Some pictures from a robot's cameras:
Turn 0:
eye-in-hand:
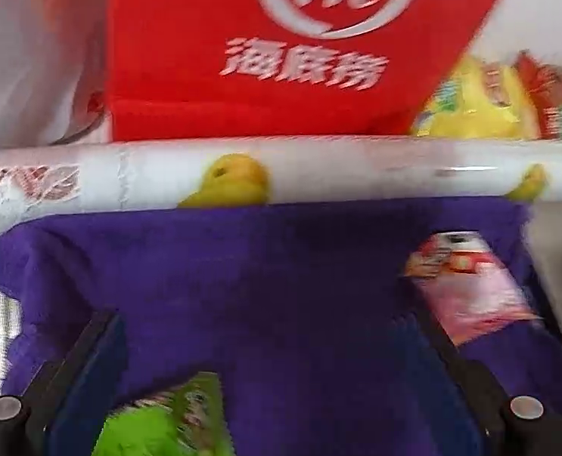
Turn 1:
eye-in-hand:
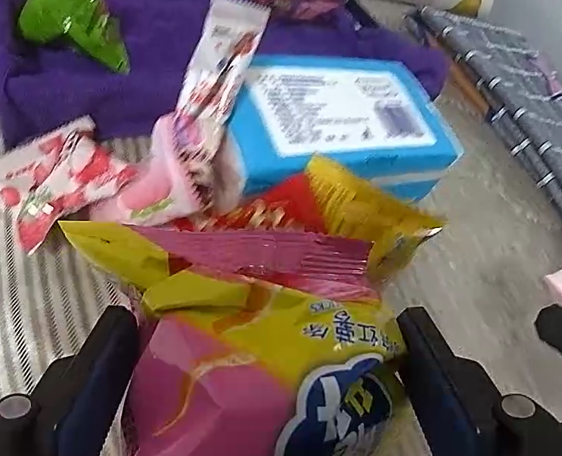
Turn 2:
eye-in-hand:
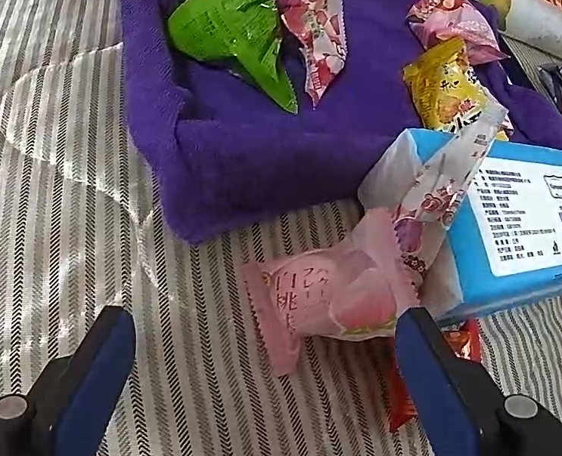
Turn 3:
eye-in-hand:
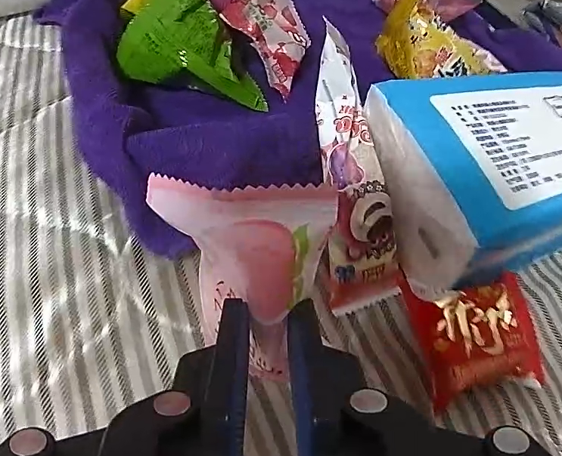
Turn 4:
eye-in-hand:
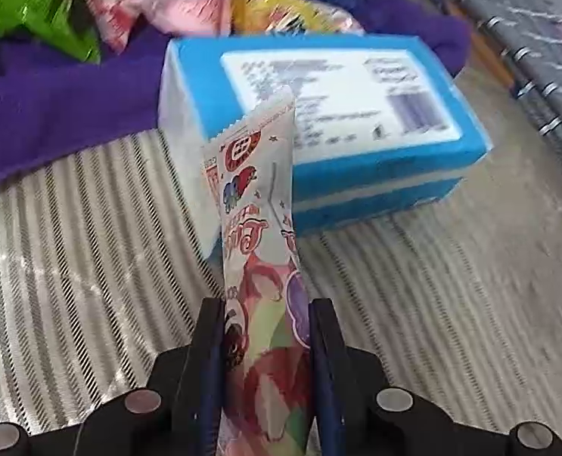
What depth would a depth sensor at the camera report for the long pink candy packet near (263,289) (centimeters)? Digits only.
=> 10.8
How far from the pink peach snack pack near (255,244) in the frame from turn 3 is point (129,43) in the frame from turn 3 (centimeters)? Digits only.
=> 17.2
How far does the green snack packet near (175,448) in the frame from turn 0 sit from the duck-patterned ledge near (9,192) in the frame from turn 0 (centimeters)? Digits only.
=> 14.7
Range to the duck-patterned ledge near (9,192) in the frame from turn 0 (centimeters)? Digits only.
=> 20.5
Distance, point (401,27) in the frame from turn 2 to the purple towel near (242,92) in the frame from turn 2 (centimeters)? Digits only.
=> 19.3
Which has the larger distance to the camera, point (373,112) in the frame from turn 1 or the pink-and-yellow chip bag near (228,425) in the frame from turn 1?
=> point (373,112) in the frame from turn 1
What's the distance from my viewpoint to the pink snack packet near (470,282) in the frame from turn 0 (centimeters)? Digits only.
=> 25.8
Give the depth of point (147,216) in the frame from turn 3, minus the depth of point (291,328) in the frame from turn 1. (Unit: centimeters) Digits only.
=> 8.6
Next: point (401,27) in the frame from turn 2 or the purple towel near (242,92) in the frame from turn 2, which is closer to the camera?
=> purple towel near (242,92) in the frame from turn 2
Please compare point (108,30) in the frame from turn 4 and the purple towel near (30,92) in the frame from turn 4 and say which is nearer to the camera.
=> purple towel near (30,92) in the frame from turn 4
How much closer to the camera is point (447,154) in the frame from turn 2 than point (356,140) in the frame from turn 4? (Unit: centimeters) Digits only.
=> 2.7
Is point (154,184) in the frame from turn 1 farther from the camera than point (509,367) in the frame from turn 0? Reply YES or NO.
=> NO.
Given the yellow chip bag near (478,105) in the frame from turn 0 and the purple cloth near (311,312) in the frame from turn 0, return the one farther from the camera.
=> yellow chip bag
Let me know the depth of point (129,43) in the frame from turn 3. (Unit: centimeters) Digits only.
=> 22.7
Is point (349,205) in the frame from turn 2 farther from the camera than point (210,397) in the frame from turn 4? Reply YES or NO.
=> YES.
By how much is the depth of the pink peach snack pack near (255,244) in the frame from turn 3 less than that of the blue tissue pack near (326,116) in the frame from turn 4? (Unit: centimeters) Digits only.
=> 8.5
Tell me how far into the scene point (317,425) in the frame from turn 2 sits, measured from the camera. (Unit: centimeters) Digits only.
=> 18.7
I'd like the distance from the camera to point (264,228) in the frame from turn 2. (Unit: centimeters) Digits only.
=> 22.7
